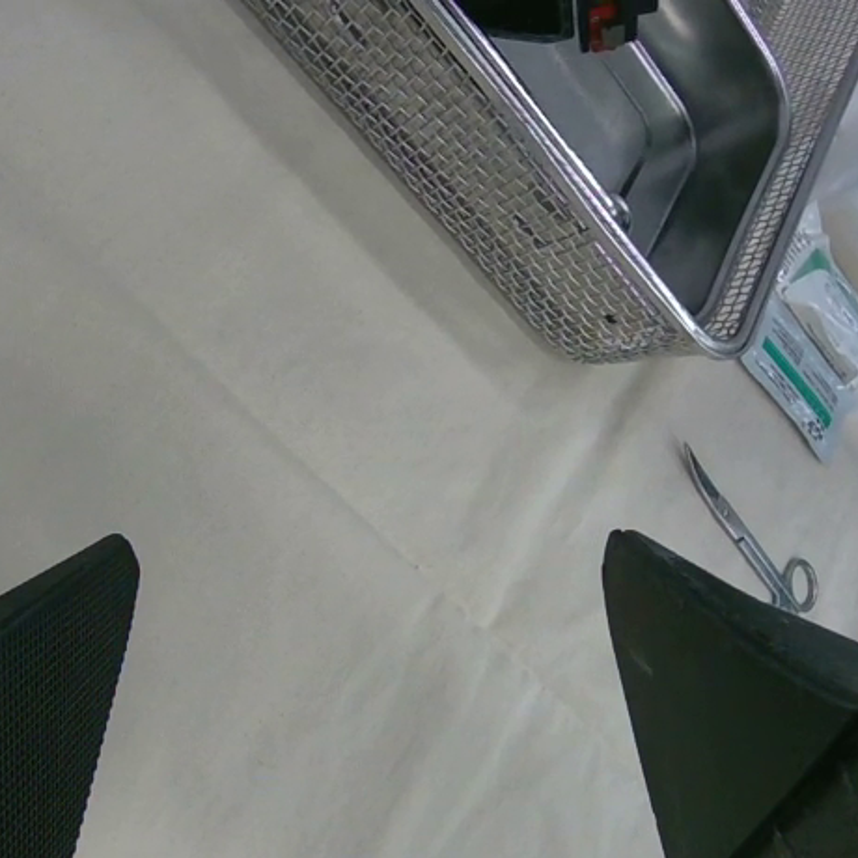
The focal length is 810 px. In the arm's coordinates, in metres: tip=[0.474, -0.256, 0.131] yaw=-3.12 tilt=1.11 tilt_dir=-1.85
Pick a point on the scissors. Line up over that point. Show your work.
Scissors: at (745, 536)
Where the gripper would land: (187, 562)
Offset right in the picture ~ 0.282 m
Offset up in the picture ~ 0.016 m
Picture right, in the arm's axes = (cos(yaw), sin(yaw)) = (cos(-3.12), sin(-3.12)) = (-1.000, -0.022)
Picture up, in the arm's axes = (-sin(yaw), cos(yaw)) = (0.022, -1.000)
Move = offset right * picture right + offset up * picture up = 0.282 * (-1.000, -0.022) + 0.016 * (0.022, -1.000) = (-0.282, -0.022) m
Goal = tip + move = (0.474, -0.256) + (-0.282, -0.022) = (0.192, -0.278) m
Distance to move = sqrt((-0.282)**2 + (-0.022)**2) = 0.283 m
Lined up already (within 0.02 m)? 0.283 >= 0.02, so no
